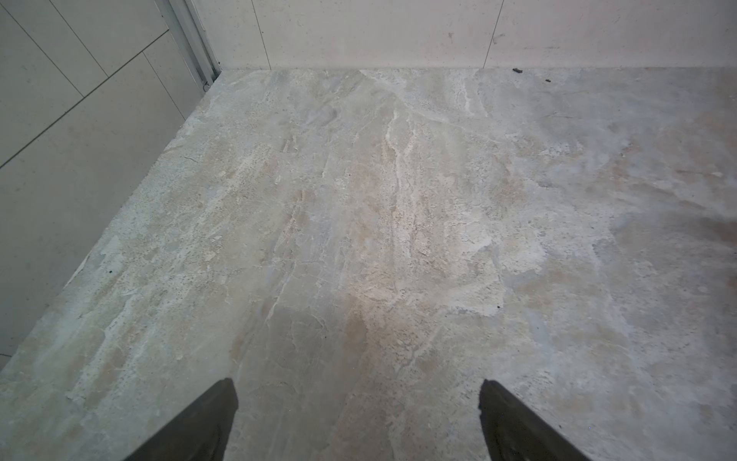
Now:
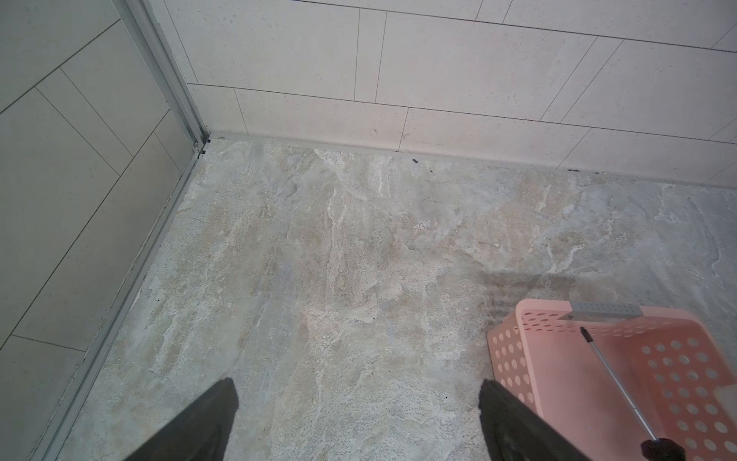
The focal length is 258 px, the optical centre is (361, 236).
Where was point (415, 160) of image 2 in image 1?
[516, 70]
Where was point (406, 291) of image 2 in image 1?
[555, 256]
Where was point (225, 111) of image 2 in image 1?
[239, 34]
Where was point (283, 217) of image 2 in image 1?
[316, 150]
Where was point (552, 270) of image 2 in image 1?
out of view
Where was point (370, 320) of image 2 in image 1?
[491, 311]
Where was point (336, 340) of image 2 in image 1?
[425, 350]
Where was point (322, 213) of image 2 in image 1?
[378, 142]
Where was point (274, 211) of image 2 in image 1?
[303, 142]
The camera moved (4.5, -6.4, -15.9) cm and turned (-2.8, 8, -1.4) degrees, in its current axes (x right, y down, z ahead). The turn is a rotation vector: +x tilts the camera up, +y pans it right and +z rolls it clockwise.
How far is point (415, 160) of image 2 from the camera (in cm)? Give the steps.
In image 1: (516, 70)
Lens distortion: small, but non-square pixels can throw off triangulation
Depth ≈ 47.9 cm
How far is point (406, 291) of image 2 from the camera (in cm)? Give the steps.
In image 1: (555, 256)
Lens distortion: small
Without the rotation = (555, 256) rotated by (2.8, -8, 1.4) degrees = (503, 246)
Parallax in x = 503 − 406 = 97 px
Pixels from centre = 503 − 361 = 142 px
Depth = (focal length × move right − pixels from centre × move ahead) / parallax = (258 × 4.5 − 142 × (-15.9)) / 97 = (1161 − (-2257.8)) / 97 = 3418.8 / 97 = 35.2 cm
